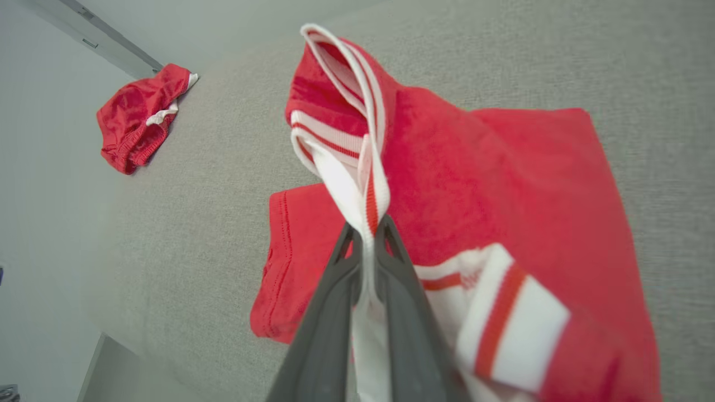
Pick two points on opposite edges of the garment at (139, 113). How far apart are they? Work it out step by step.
True span ≈ 21.6 cm
Endpoints: (105, 159), (176, 65)
Span in the image = √((176 − 105)² + (159 − 65)²) = 118 px
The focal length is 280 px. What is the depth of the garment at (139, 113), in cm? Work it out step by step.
Distance from the camera = focal length × true span ÷ span in the image = 280 × 21.6 ÷ 118 = 51.3 cm
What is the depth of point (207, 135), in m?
0.393
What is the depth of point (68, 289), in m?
0.672
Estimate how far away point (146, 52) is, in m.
0.963
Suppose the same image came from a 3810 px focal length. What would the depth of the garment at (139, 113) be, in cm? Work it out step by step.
Distance from the camera = focal length × true span ÷ span in the image = 3810 × 21.6 ÷ 118 = 697.4 cm
